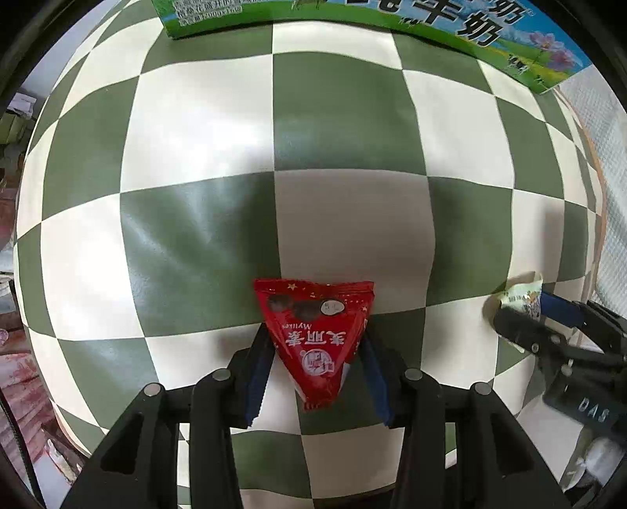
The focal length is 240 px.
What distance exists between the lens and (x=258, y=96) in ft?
0.305

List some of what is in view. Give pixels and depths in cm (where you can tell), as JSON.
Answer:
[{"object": "red triangular packet", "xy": [316, 333], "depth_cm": 8.8}, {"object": "milk carton box", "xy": [392, 18]}]

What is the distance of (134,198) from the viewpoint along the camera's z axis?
0.292 feet

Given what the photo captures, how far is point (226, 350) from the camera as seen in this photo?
0.108m

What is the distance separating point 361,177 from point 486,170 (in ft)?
0.279

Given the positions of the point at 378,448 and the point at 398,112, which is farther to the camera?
the point at 378,448

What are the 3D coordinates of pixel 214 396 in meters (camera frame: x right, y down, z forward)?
(-0.031, 0.040, 0.061)

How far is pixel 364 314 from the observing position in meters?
0.094

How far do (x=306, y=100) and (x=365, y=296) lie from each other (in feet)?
0.318

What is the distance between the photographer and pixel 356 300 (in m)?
0.098

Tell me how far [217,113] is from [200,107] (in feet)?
0.035

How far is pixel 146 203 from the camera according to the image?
9.1 cm

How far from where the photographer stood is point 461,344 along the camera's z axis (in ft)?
0.402

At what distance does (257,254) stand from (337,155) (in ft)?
0.187

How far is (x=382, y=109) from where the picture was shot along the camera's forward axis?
102 mm

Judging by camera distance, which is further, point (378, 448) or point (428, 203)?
point (378, 448)

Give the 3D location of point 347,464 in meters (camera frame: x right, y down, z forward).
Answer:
(0.023, 0.145, 0.129)
